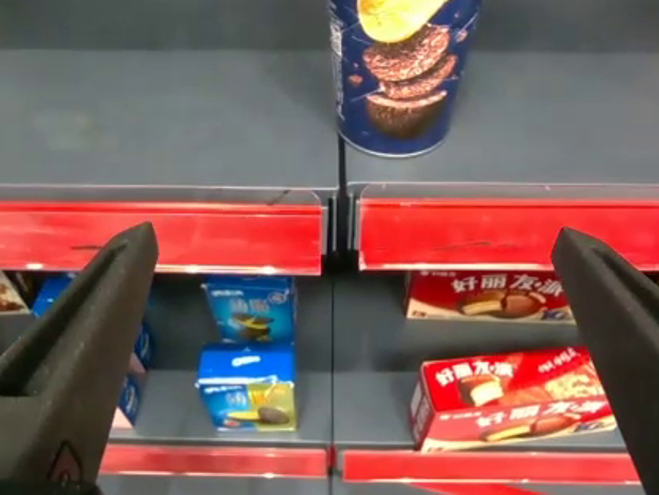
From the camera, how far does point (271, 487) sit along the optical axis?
77.2 centimetres

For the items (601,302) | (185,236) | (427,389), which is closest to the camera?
(601,302)

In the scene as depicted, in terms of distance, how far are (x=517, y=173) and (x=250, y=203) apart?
0.489 ft

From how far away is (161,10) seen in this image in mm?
396

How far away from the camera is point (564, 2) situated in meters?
0.386

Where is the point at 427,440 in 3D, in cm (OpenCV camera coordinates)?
(10.7, 21.1, 55.7)

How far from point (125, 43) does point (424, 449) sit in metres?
0.498

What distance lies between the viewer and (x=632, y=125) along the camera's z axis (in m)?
0.308

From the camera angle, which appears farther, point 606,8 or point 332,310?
point 332,310

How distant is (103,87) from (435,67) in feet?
0.724

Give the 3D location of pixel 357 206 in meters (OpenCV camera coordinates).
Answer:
(0.016, -0.022, 0.280)

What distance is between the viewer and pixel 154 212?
282mm

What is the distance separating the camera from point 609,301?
0.334ft

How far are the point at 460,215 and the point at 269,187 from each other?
106 mm

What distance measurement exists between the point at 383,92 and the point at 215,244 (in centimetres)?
12.2

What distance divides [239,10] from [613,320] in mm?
375

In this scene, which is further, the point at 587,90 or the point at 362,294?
the point at 362,294

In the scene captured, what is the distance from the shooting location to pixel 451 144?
301 mm

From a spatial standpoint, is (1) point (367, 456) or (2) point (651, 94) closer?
(2) point (651, 94)

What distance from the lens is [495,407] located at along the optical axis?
0.514 metres

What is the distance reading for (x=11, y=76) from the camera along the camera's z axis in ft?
1.139

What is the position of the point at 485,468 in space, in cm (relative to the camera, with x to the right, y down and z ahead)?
(18.4, 26.0, 59.7)

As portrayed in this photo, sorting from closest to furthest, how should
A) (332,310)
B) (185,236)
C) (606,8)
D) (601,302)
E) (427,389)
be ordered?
(601,302)
(185,236)
(606,8)
(427,389)
(332,310)
